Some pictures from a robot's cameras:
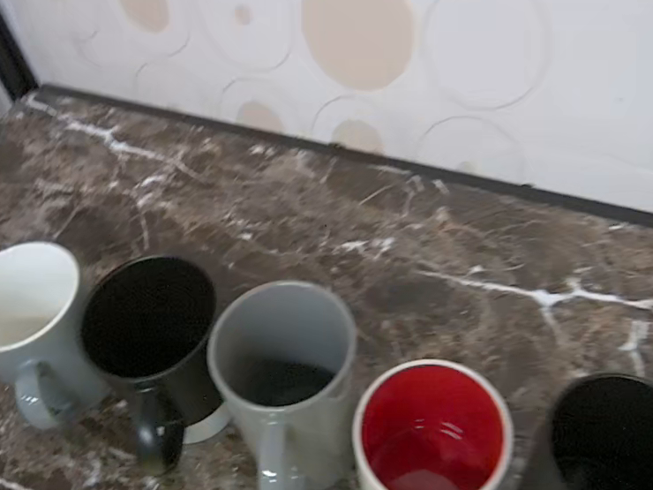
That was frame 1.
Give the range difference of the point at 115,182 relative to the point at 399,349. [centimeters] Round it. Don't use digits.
sixteen centimetres
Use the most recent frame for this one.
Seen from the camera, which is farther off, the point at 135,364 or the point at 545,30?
the point at 545,30
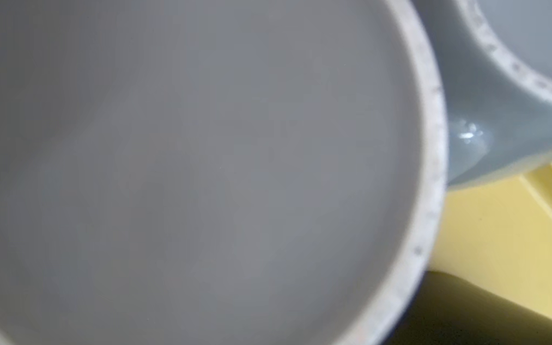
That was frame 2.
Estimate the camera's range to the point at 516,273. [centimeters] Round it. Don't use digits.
nineteen centimetres
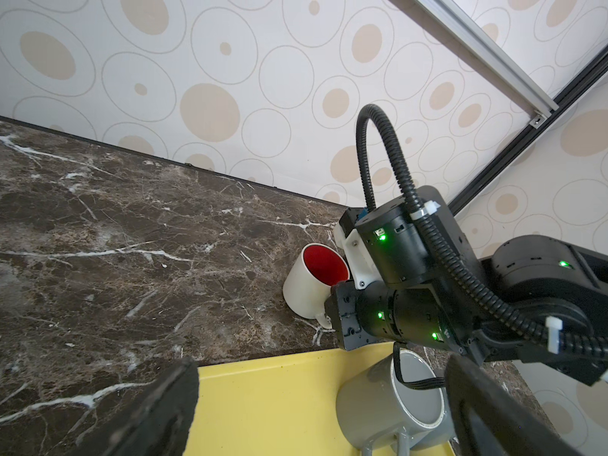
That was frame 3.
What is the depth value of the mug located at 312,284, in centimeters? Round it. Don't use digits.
thirty-six centimetres
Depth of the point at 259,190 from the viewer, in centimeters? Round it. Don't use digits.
fifty-eight centimetres
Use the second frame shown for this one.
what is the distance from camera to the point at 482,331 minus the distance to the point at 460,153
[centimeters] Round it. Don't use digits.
four centimetres
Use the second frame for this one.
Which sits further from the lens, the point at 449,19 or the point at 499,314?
the point at 499,314
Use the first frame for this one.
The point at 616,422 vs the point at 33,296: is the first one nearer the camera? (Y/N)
Y
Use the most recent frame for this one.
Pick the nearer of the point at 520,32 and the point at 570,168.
the point at 520,32
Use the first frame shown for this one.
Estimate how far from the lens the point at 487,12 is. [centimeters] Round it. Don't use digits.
forty-nine centimetres
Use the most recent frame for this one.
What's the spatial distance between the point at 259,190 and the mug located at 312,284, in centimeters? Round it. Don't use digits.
twenty-eight centimetres
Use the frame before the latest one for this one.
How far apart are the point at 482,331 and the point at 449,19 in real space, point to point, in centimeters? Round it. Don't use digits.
nine centimetres
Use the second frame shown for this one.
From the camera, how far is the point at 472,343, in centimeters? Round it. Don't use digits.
thirteen centimetres
